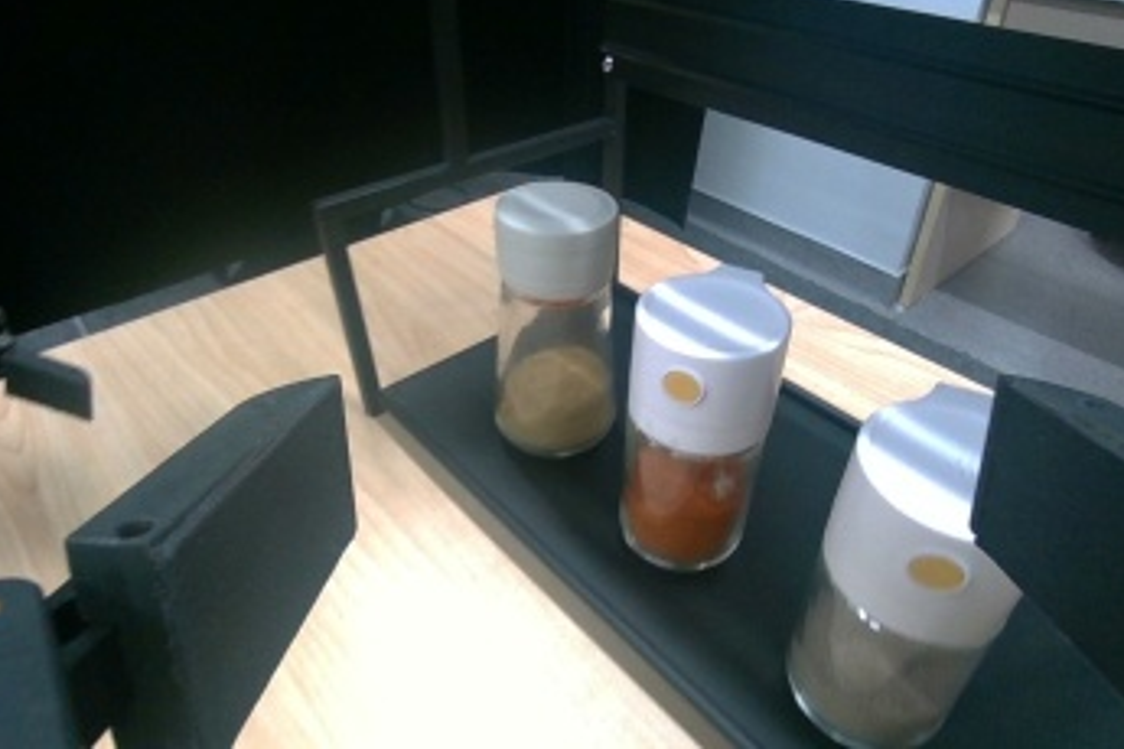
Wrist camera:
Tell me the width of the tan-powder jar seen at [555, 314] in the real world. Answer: approximately 2.3 inches
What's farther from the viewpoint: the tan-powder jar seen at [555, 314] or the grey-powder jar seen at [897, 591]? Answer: the tan-powder jar
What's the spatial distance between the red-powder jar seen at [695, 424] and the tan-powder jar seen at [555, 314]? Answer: approximately 4.2 inches
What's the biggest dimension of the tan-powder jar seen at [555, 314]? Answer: approximately 5.7 inches
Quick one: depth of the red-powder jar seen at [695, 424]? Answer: approximately 10.9 inches
